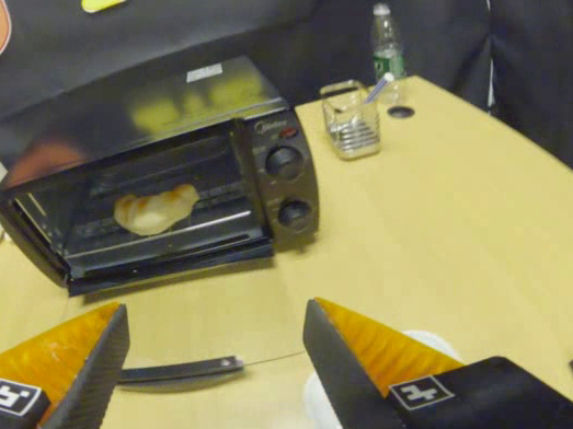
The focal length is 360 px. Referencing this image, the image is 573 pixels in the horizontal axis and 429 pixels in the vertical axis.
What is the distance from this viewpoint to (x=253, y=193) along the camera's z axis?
14.34 inches

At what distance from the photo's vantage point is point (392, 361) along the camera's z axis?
10.4cm

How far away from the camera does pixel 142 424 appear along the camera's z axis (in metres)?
0.250

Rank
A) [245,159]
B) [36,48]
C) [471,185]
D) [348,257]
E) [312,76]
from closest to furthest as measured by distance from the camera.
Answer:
[245,159]
[348,257]
[471,185]
[36,48]
[312,76]

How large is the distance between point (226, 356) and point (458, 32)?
1.091 meters

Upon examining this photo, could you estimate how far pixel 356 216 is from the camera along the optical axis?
45.1 centimetres

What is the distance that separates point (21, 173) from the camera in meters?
0.287

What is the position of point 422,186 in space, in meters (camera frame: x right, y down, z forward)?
(0.195, -0.039, 0.473)

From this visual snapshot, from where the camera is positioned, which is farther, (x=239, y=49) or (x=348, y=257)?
(x=239, y=49)

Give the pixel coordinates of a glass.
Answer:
(351,120)

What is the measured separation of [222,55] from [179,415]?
0.777m

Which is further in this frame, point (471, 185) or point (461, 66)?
point (461, 66)

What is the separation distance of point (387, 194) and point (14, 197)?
454 mm

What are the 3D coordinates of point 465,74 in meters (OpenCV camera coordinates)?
(0.598, -0.464, 0.933)

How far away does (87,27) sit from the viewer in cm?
58.2

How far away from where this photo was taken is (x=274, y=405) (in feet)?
0.873

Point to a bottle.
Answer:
[385, 46]

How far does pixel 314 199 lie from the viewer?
0.388 metres

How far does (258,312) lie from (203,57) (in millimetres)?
649
